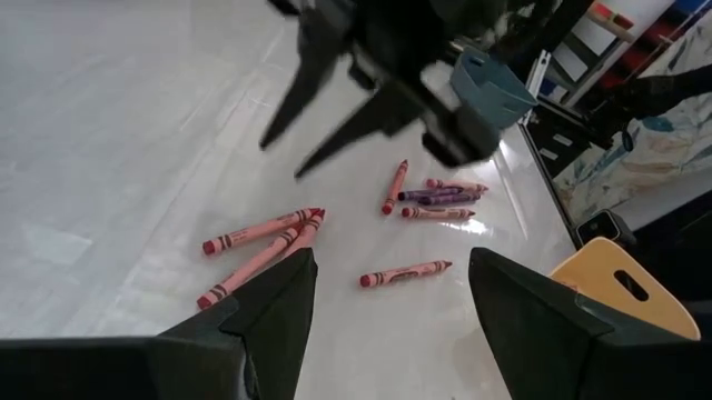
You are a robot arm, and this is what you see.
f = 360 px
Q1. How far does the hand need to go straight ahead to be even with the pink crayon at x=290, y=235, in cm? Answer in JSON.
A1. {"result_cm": 13.9}

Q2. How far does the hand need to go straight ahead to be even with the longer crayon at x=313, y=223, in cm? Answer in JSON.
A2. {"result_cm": 15.5}

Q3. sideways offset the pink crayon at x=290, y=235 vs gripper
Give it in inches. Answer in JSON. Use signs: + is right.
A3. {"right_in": -2.3}

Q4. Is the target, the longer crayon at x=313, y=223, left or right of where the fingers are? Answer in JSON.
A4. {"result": "left"}

